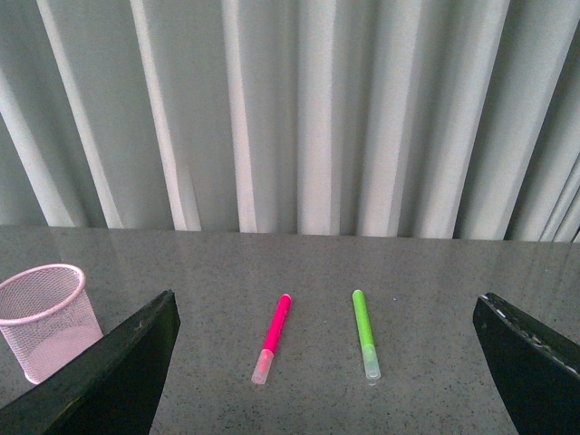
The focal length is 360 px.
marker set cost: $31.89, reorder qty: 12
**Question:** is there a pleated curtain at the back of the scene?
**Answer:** Yes, a pleated curtain hangs across the back.

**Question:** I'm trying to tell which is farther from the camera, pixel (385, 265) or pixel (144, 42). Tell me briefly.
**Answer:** Pixel (385, 265).

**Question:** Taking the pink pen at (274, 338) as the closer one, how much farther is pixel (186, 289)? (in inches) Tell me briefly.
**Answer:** Depth difference is 4.0 inches.

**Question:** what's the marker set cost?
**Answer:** $31.89

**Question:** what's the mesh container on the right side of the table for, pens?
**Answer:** The mesh container is actually on the left side of the table, and it's not clear what it's for.

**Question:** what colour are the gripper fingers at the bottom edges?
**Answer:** The gripper fingers are black.

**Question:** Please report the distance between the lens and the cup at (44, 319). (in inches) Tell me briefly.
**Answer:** Maybe 13.0 inches.

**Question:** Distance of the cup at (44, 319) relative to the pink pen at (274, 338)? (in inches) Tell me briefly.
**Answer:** Estimated: 9.2 inches.

